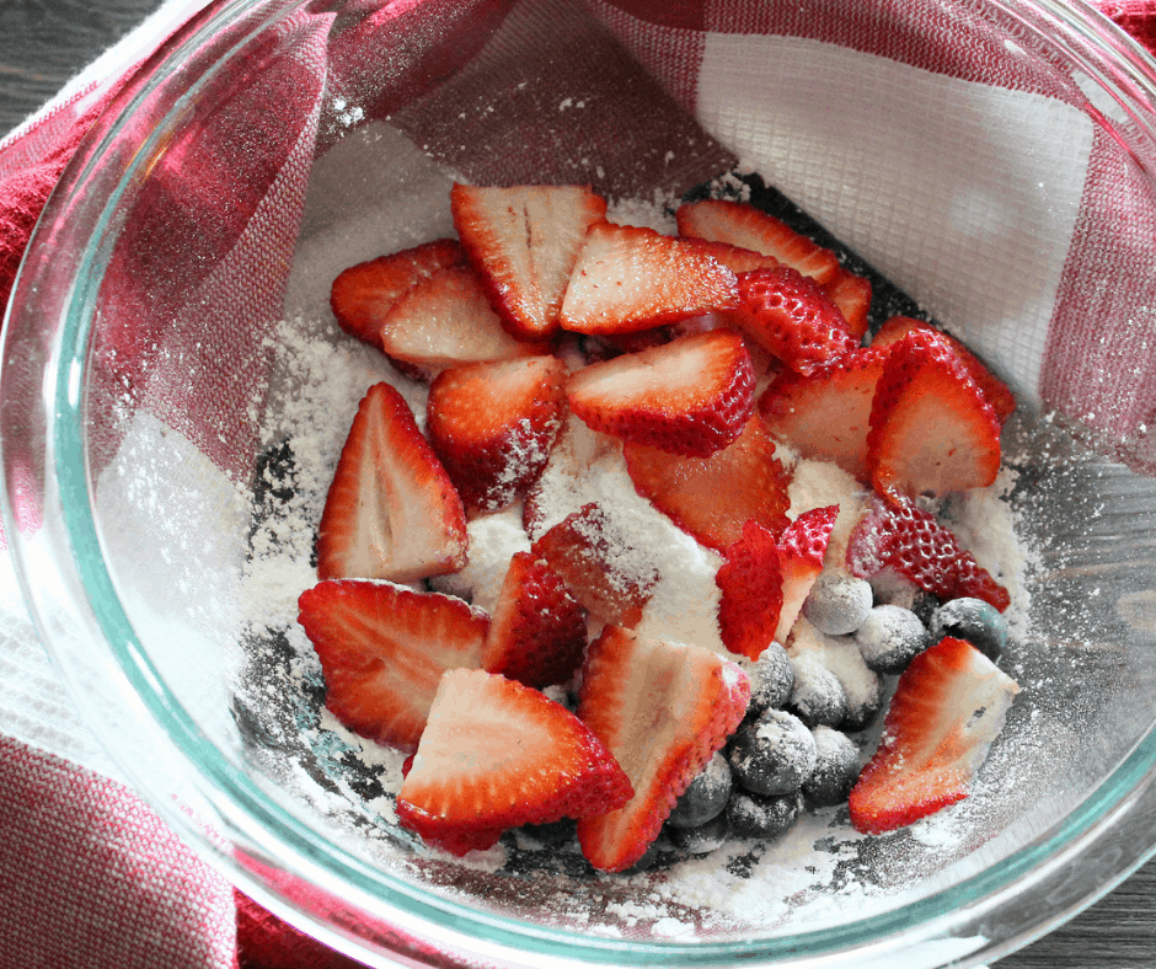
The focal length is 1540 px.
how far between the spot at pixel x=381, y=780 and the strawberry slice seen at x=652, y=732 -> 0.050 m
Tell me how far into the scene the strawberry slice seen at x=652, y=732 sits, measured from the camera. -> 0.273 m
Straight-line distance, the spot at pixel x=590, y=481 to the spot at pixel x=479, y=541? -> 0.025 m
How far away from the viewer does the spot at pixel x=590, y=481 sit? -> 0.300 m
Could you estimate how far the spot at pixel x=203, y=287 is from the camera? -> 0.289 m
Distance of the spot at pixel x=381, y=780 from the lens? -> 0.280 m
